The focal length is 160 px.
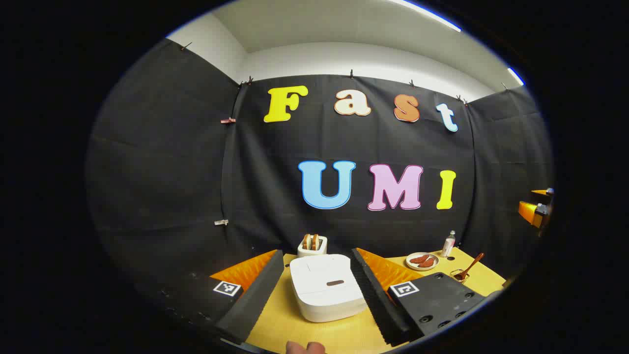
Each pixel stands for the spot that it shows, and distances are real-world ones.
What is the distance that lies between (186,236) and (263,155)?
723mm

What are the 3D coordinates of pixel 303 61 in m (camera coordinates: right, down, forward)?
(-0.089, -1.126, 0.960)

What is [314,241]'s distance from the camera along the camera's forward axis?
27.34 inches

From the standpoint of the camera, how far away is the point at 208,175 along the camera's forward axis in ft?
2.55

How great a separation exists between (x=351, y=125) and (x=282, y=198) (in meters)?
0.67

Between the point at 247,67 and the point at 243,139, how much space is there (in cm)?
87.0

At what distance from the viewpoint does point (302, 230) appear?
909 millimetres

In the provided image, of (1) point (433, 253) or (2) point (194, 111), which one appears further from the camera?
(1) point (433, 253)

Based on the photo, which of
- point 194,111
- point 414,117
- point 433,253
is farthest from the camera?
point 414,117

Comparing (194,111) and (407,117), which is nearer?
(194,111)

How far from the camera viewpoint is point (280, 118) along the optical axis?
931 mm

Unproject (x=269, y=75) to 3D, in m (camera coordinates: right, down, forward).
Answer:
(-0.363, -0.937, 0.959)

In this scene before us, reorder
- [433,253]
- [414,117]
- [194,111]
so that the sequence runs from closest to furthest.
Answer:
[194,111] → [433,253] → [414,117]

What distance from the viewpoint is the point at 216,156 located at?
839 millimetres

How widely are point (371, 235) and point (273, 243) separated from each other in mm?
615

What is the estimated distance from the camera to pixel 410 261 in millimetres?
664

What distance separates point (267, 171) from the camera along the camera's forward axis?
0.93 m

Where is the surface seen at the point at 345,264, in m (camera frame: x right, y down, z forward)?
(0.102, 0.321, 0.447)

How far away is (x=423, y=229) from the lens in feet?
2.70

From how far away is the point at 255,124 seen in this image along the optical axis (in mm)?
938

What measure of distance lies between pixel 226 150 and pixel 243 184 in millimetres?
287

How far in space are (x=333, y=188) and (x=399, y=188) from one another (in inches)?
15.84
